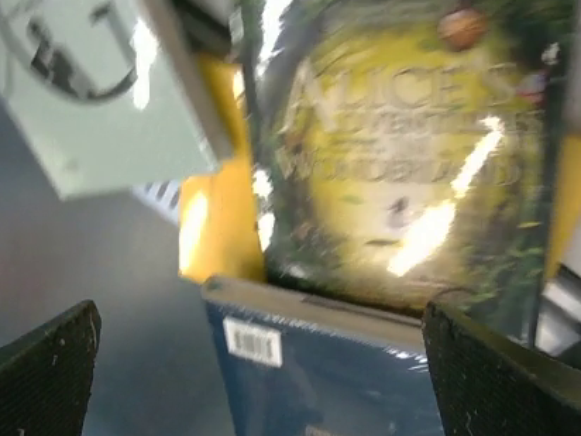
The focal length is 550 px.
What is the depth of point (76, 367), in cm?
13.1
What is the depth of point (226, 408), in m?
0.47
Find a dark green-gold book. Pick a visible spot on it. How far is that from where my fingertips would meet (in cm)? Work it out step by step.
Where the fingertips would meet: at (258, 311), depth: about 14.9 cm
Dark green-gold book: at (404, 52), depth: about 24.5 cm
Ahead = object depth - fingertip depth = 24.5 - 14.9 = 9.6 cm
Right of the fingertips: about 6.4 cm
Down from the fingertips: about -10.1 cm
Straight-line distance = sqrt(ahead^2 + right^2 + down^2) = sqrt(9.6^2 + 6.4^2 + (-10.1)^2) = 15.3 cm
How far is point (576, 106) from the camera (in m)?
0.26
